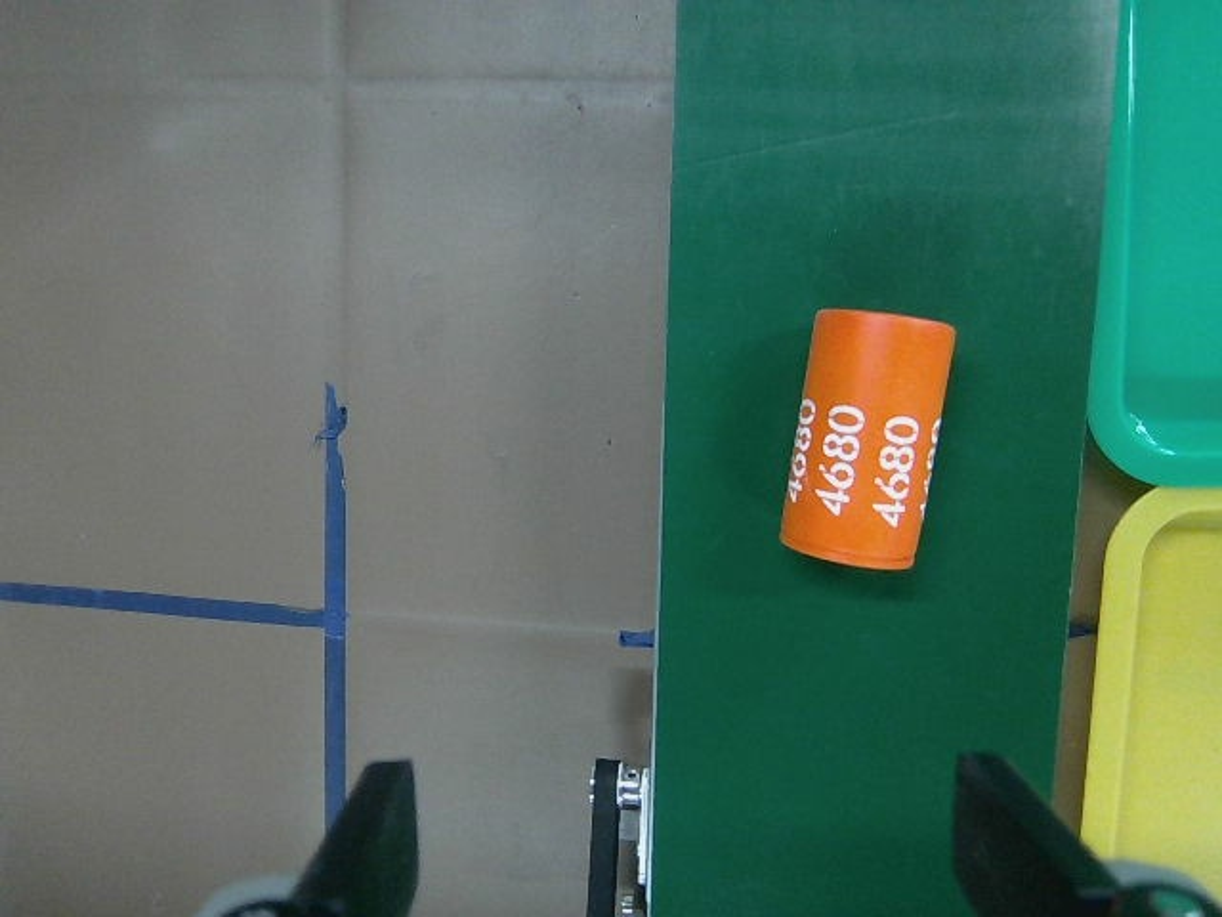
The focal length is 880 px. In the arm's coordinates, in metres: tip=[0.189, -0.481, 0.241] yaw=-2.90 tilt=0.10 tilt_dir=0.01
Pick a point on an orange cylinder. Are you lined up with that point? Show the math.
Orange cylinder: at (881, 363)
Where the gripper would land: (695, 583)
Gap right in the picture: about 0.062 m
Gap up in the picture: about 0.080 m
Picture right, in the arm's axes = (cos(yaw), sin(yaw)) = (cos(-2.90), sin(-2.90)) = (-0.971, -0.239)
Picture up, in the arm's axes = (-sin(yaw), cos(yaw)) = (0.239, -0.971)
Move = gap right * picture right + gap up * picture up = 0.062 * (-0.971, -0.239) + 0.080 * (0.239, -0.971) = (-0.041, -0.092) m
Goal = tip + move = (0.189, -0.481) + (-0.041, -0.092) = (0.148, -0.573) m
Length of the move = sqrt((-0.041)^2 + (-0.092)^2) = 0.101 m
Lined up (within 0.02 m)? 0.101 >= 0.02, so no
